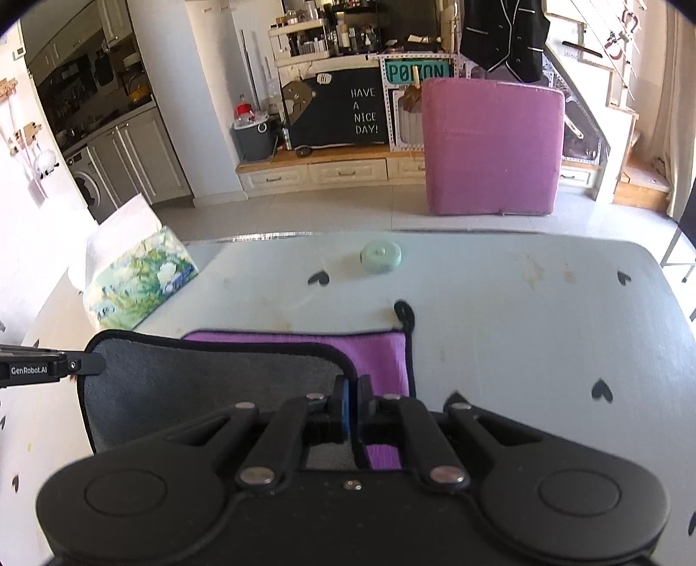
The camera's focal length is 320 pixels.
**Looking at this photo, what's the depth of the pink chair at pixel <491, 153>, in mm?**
Close to 1387 mm.

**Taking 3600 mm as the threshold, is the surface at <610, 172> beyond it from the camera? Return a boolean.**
false

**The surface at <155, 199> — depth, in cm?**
It's about 216.9 cm away.

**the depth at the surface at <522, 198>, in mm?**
That's 1534 mm.

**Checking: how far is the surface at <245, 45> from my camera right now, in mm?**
It's 1600 mm away.

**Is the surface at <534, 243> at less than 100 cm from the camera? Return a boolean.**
true

